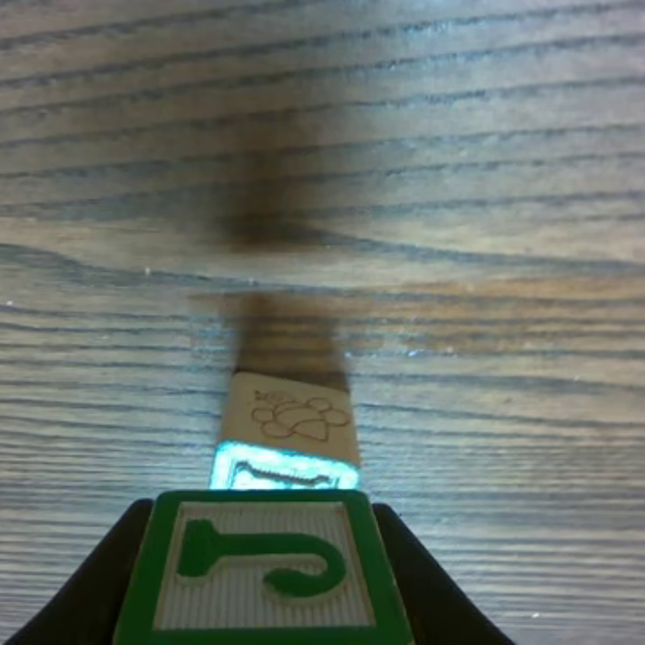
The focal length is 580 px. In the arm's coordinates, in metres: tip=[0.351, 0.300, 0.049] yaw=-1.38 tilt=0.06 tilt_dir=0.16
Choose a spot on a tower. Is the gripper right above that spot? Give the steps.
Tower: pixel (285, 427)
Where the gripper would land: (279, 424)
Gap right in the picture: about 0.002 m
Gap up in the picture: about -0.002 m
Picture right, in the arm's axes = (cos(yaw), sin(yaw)) = (cos(-1.38), sin(-1.38)) = (0.190, -0.982)
Picture up, in the arm's axes = (-sin(yaw), cos(yaw)) = (0.982, 0.190)
Move = gap right * picture right + gap up * picture up = 0.002 * (0.190, -0.982) + (-0.002) * (0.982, 0.190) = (-0.002, -0.002) m
New position = tip + move = (0.351, 0.300) + (-0.002, -0.002) = (0.349, 0.298) m
Length of the move = sqrt((-0.002)^2 + (-0.002)^2) = 0.003 m
Lined up (within 0.02 m)? 0.003 < 0.02, so yes
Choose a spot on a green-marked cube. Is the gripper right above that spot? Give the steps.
Green-marked cube: pixel (262, 559)
Where the gripper would land: (279, 424)
Gap right in the picture: about -0.002 m
Gap up in the picture: about 0.013 m (as if seen from straight overhead; perspective puts the point's pixel below the landing spot)
Picture right, in the arm's axes = (cos(yaw), sin(yaw)) = (cos(-1.38), sin(-1.38)) = (0.190, -0.982)
Picture up, in the arm's axes = (-sin(yaw), cos(yaw)) = (0.982, 0.190)
Move = gap right * picture right + gap up * picture up = -0.002 * (0.190, -0.982) + 0.013 * (0.982, 0.190) = (0.012, 0.004) m
New position = tip + move = (0.351, 0.300) + (0.012, 0.004) = (0.363, 0.304) m
Length of the move = sqrt(0.012^2 + 0.004^2) = 0.013 m
Lined up (within 0.02 m)? 0.013 < 0.02, so yes
